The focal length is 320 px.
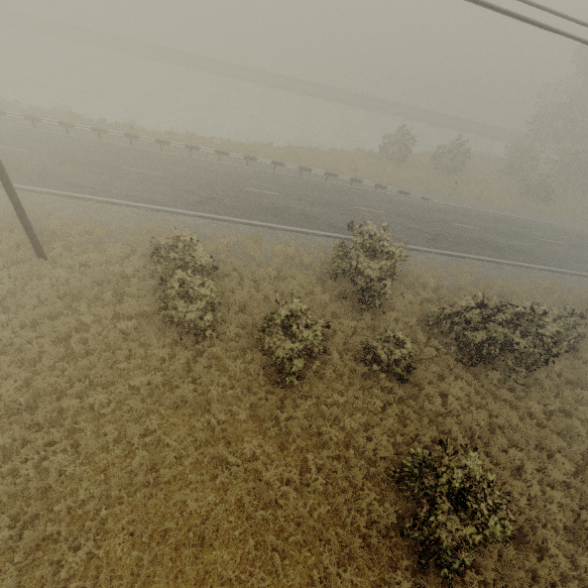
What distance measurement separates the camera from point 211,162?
890 inches

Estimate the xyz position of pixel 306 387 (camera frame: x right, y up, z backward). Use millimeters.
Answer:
(452, -3205, -10951)

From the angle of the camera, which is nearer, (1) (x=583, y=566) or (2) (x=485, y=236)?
(1) (x=583, y=566)

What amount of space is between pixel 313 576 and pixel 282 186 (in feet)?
65.6

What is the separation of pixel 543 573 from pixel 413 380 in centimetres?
605

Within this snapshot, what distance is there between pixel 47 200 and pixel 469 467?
20837 millimetres

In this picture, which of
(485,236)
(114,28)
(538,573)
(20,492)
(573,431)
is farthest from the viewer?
(114,28)

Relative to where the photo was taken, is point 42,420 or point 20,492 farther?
point 42,420

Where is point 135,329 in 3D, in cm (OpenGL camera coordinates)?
(-596, -134, -1200)

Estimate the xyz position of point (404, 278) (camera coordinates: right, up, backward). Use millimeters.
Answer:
(5984, 873, -17164)

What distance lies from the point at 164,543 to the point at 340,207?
19.0m

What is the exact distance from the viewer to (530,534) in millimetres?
8957

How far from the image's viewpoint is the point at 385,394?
38.6 ft

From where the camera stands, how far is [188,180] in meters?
19.8

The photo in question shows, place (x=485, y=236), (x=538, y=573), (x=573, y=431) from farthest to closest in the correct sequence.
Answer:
1. (x=485, y=236)
2. (x=573, y=431)
3. (x=538, y=573)

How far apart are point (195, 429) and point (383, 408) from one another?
6560 mm

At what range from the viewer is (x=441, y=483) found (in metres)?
7.80

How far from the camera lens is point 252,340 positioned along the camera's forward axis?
12.4 meters

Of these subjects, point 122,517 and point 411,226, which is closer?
point 122,517

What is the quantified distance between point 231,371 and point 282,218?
1051 centimetres
